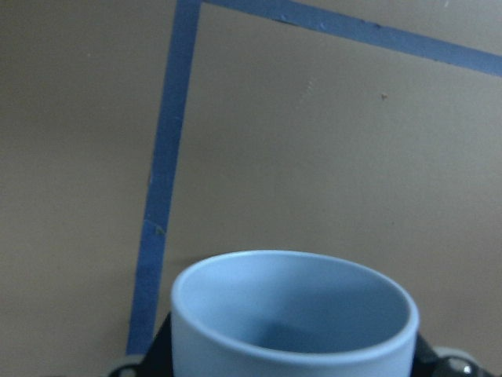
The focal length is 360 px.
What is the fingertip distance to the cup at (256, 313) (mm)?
20
